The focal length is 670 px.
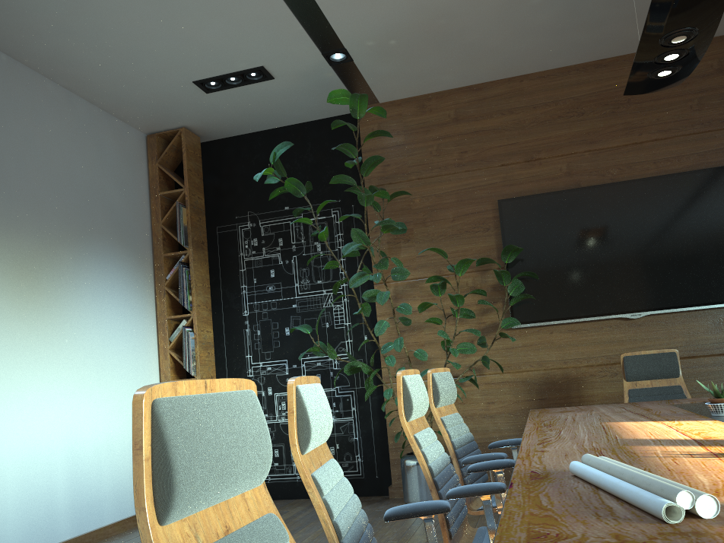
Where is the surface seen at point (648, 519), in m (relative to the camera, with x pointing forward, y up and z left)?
(1.22, -0.46, -0.53)

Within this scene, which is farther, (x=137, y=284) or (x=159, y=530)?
(x=137, y=284)

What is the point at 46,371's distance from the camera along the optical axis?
4961 millimetres

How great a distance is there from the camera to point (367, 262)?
21.4 feet

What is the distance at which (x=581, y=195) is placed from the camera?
5.91 meters

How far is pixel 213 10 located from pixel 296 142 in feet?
7.24

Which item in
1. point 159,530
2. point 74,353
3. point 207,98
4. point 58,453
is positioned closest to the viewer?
point 159,530

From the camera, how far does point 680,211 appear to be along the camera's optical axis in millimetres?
5693

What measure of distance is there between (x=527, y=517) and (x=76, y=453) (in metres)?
4.69

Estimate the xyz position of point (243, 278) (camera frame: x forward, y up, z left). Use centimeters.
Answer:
(683, -8, 120)

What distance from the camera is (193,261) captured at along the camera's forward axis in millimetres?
6464

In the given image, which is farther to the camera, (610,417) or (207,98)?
(207,98)

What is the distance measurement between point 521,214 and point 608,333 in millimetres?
1268

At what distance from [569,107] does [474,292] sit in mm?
1948

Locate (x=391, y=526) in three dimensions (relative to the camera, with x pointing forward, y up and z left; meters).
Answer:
(4.87, -1.88, -0.22)

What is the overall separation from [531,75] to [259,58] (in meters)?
2.48

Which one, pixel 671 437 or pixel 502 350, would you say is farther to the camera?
pixel 502 350

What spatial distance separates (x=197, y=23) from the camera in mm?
4905

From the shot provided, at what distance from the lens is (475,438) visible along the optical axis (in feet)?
19.5

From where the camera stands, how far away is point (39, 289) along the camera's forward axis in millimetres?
5023

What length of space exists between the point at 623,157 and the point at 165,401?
569cm

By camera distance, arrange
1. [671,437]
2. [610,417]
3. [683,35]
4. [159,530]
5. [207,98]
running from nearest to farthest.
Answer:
[159,530] < [671,437] < [683,35] < [610,417] < [207,98]

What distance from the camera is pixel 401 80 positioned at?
6.15 metres
